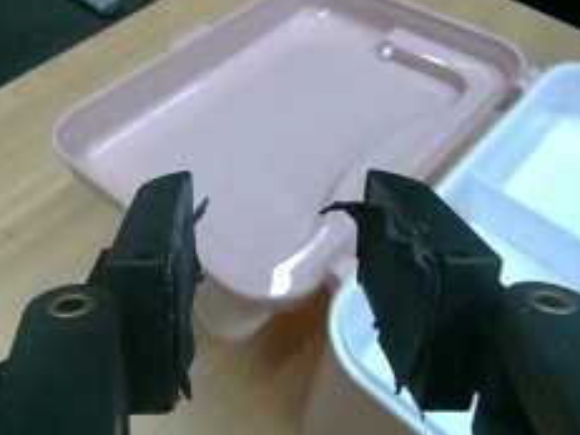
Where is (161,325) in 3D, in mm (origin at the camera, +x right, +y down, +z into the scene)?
(-19, 16, 80)

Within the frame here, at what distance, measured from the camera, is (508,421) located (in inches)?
3.04

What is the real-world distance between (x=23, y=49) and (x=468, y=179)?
152.6 cm

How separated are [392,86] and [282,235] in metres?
0.127

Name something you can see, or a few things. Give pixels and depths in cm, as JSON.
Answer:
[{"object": "lid", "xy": [264, 109], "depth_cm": 31.3}]

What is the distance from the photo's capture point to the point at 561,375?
63mm

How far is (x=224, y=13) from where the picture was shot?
51.5cm

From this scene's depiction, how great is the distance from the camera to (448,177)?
0.237 metres

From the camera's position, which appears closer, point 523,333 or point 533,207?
point 523,333

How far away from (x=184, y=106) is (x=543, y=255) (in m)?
0.200

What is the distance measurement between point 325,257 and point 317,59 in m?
0.164

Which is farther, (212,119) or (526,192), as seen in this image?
(212,119)

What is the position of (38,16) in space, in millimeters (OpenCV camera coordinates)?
(-735, -588, 1547)

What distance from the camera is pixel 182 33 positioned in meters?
0.490

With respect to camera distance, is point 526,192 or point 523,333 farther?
point 526,192

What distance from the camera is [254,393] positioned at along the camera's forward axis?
29.9 cm

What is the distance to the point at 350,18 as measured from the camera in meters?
0.359

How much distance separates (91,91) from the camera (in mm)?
434
